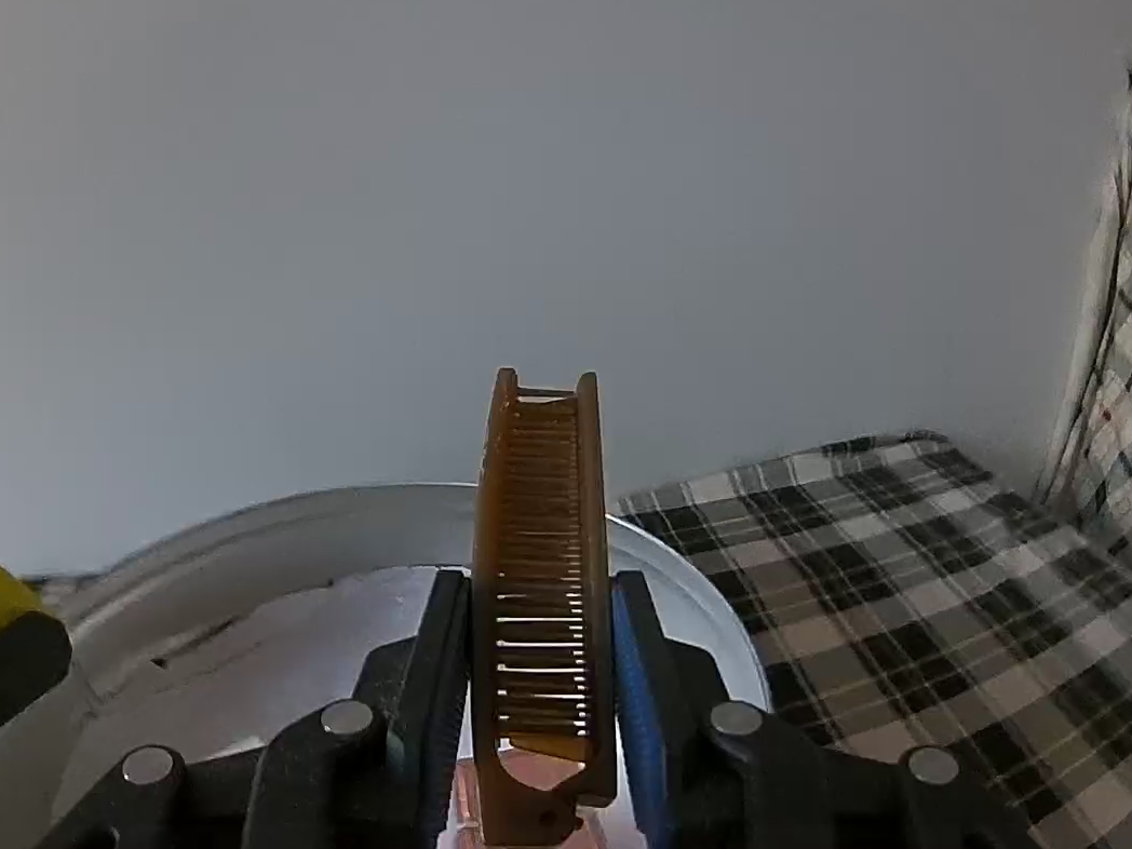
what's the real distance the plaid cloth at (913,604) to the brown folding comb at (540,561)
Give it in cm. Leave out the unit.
23.5
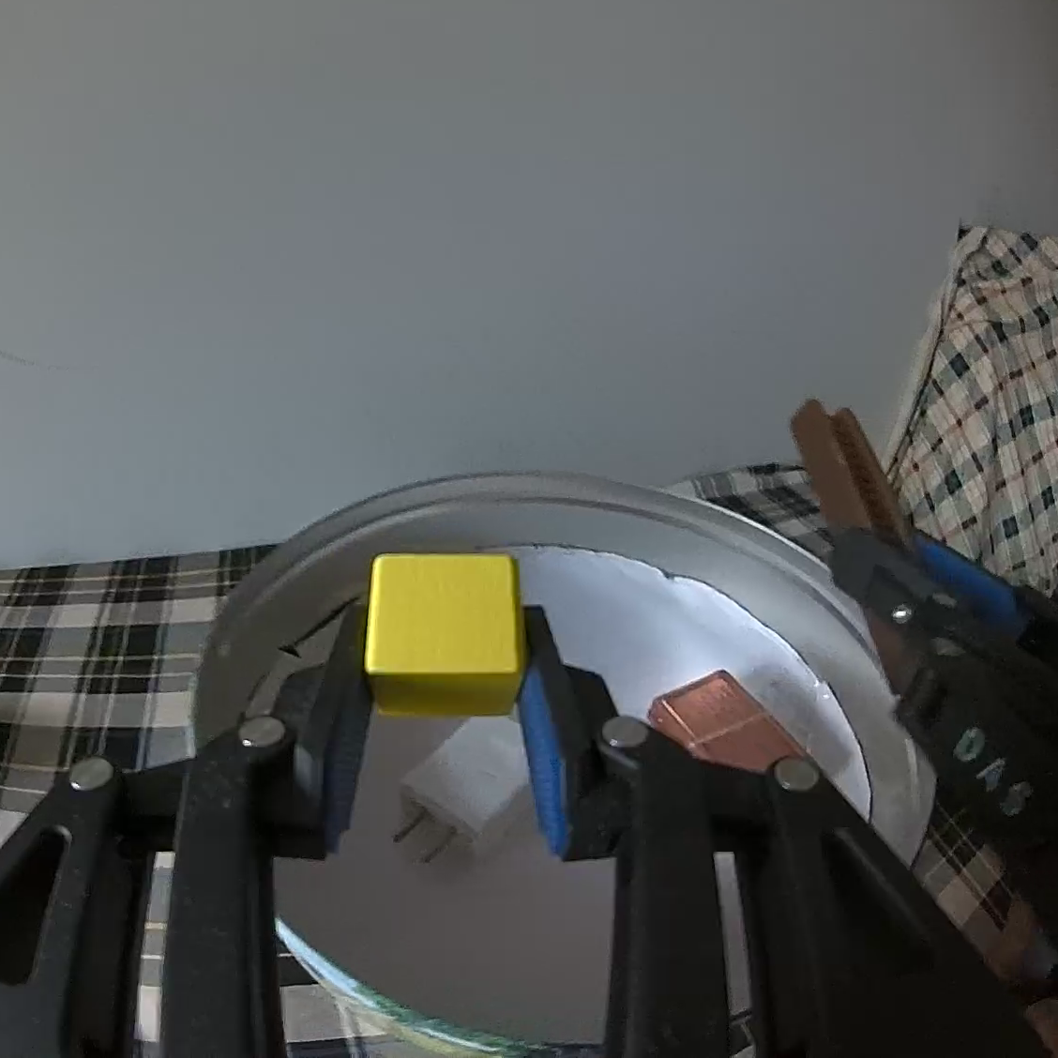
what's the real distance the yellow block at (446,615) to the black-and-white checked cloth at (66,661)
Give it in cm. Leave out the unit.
24.6
